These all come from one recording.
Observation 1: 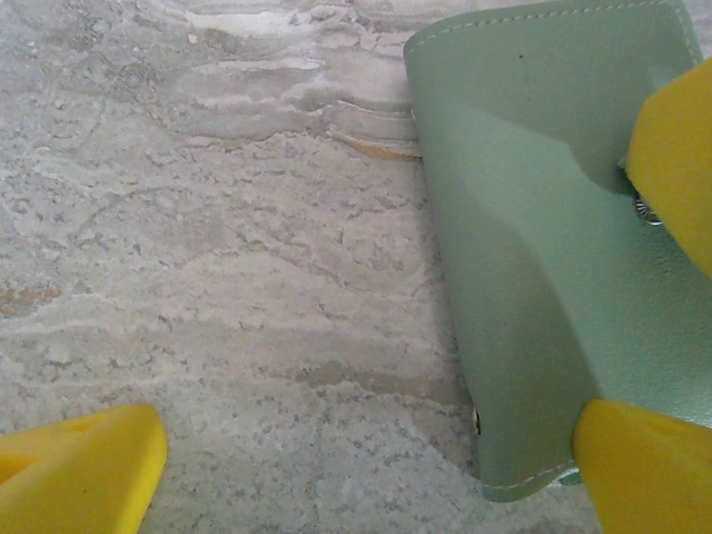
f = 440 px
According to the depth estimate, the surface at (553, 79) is 98 mm from the camera.
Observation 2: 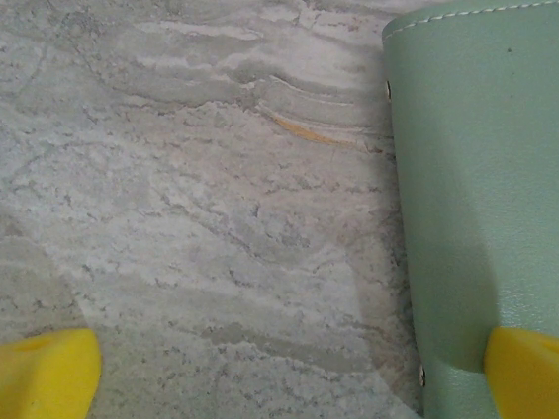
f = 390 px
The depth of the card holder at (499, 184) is 89 mm.
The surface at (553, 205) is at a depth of 89 mm.
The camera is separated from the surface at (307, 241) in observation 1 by 105 mm.
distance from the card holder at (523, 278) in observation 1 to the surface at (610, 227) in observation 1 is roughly 23 mm
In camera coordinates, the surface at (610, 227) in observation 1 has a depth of 94 mm.
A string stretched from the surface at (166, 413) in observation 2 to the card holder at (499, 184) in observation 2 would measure 97 mm.
